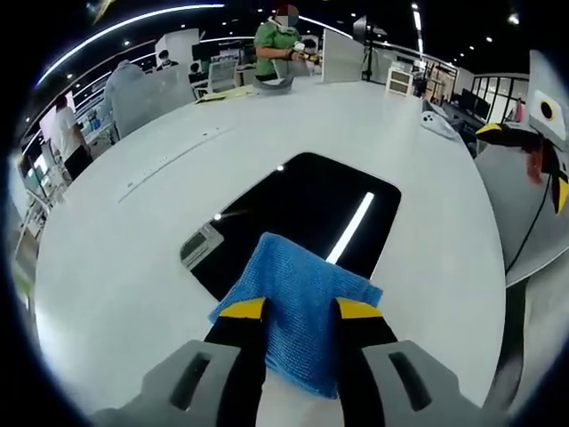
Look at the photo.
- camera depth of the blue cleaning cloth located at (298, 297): 11.8 cm
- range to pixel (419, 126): 45.6 cm
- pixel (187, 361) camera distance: 4.5 cm
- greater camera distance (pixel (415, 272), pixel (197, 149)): pixel (197, 149)
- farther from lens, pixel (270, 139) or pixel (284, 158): pixel (270, 139)
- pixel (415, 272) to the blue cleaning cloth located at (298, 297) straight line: 11.9 cm
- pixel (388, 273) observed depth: 15.2 cm
